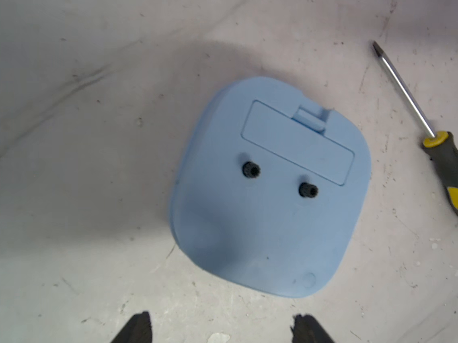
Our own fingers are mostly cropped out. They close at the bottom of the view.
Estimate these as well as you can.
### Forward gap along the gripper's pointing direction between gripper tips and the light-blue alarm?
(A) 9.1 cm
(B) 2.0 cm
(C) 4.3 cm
C

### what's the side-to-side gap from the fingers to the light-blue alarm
Right: 2.0 cm

